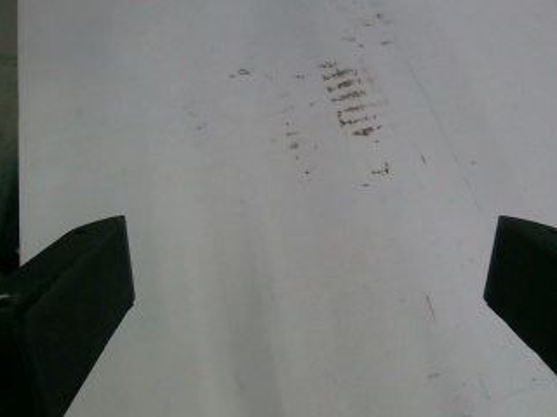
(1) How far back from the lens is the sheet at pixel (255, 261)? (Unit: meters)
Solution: It's roughly 0.235m from the lens.
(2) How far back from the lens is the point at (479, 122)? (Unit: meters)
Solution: It's roughly 0.296m from the lens.
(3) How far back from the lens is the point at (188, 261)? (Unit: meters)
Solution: It's roughly 0.231m from the lens.
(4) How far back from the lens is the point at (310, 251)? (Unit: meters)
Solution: It's roughly 0.242m from the lens.
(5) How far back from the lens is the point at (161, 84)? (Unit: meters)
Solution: It's roughly 0.278m from the lens.
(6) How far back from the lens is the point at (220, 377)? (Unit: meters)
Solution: It's roughly 0.208m from the lens.
